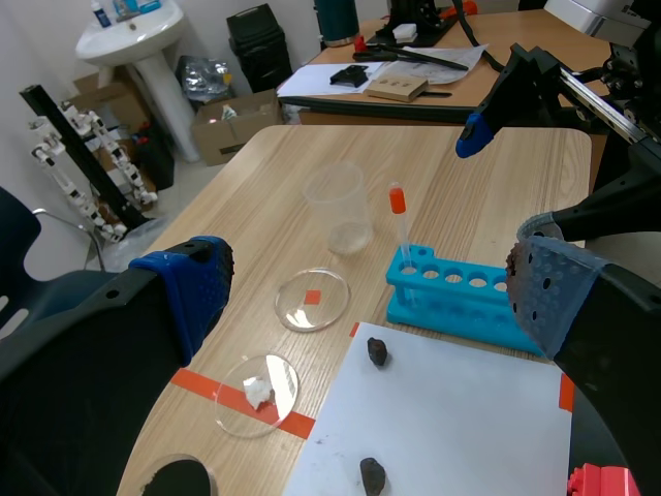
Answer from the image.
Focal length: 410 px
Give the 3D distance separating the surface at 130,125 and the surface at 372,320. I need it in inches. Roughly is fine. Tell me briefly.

The distance separating the surface at 130,125 and the surface at 372,320 is roughly 89 inches.

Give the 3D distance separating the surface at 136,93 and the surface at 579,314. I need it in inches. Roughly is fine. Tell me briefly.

The distance separating the surface at 136,93 and the surface at 579,314 is roughly 99 inches.

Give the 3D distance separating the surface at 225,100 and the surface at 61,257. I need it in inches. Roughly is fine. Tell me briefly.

The distance separating the surface at 225,100 and the surface at 61,257 is roughly 49 inches.

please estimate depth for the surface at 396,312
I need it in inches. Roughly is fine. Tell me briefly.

The distance from the camera to the surface at 396,312 is 17 inches.

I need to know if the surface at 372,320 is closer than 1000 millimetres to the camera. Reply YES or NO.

YES.

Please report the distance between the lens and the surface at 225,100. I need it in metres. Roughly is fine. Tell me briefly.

The distance between the lens and the surface at 225,100 is 2.37 metres.

